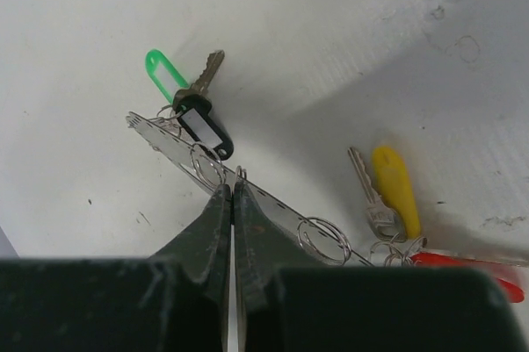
- To crop the yellow-tagged key located at <397, 190> out of the photo while keeping the green-tagged key located at <163, 72>, which edge should you trim from: top or bottom?
- bottom
- Which horizontal direction in the camera image points from the green-tagged key located at <163, 72> toward the yellow-tagged key located at <397, 190>: left or right?
- right
- Reading the image from its left edge, does the green-tagged key located at <163, 72> come later than the yellow-tagged key located at <397, 190>?
- no
